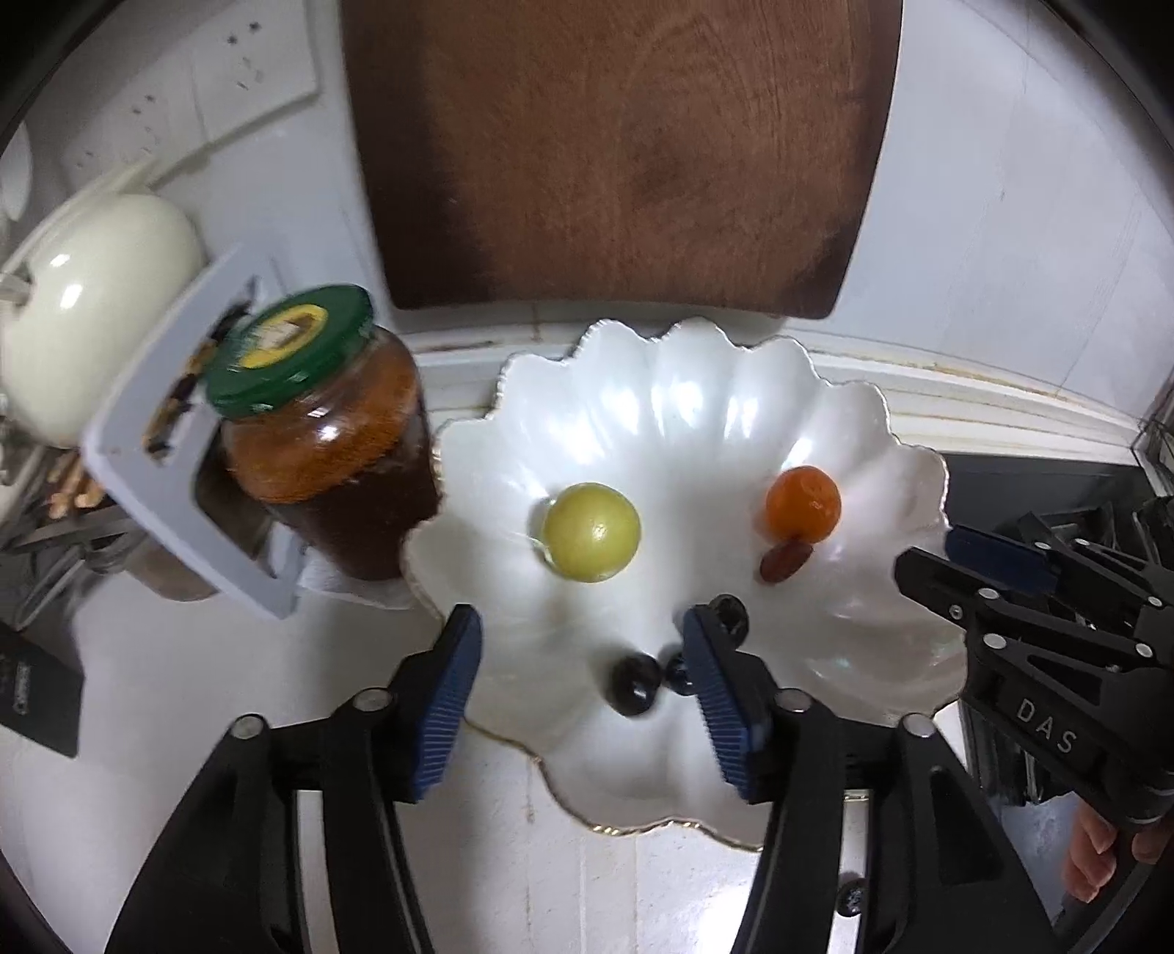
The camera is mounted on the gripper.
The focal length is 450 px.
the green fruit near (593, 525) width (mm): 44
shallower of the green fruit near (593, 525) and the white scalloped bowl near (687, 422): green fruit
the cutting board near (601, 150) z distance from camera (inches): 6
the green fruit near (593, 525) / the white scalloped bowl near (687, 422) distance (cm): 12
